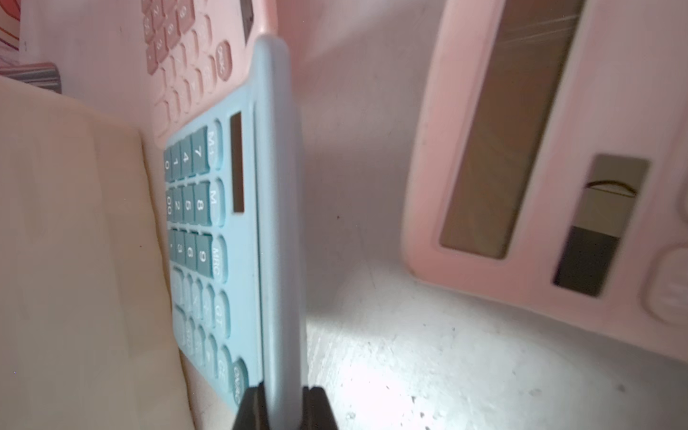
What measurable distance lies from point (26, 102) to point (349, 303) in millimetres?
186

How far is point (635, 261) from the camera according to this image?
0.296 ft

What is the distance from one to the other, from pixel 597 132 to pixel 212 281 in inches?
4.95

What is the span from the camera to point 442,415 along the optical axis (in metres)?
0.14

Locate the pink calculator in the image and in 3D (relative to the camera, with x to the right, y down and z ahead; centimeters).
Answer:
(591,89), at (5.9, -2.9, 9.0)

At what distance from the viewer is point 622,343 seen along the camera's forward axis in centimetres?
11.1

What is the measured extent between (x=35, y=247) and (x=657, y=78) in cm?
23.0

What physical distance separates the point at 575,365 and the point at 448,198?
0.07 meters

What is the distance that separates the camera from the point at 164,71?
19.4 cm

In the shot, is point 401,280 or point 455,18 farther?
point 401,280

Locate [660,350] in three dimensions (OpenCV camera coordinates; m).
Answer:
(0.074, 0.030, 0.089)

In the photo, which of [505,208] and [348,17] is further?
[348,17]

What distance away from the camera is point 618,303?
92 millimetres

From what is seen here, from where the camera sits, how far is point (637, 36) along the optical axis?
87 millimetres

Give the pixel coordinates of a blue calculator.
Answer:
[280,236]

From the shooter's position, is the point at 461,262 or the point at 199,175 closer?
the point at 461,262

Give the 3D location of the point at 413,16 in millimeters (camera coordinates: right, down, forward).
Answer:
(26, -73, 134)

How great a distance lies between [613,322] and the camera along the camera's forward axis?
92mm

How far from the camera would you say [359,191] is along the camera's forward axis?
0.489ft
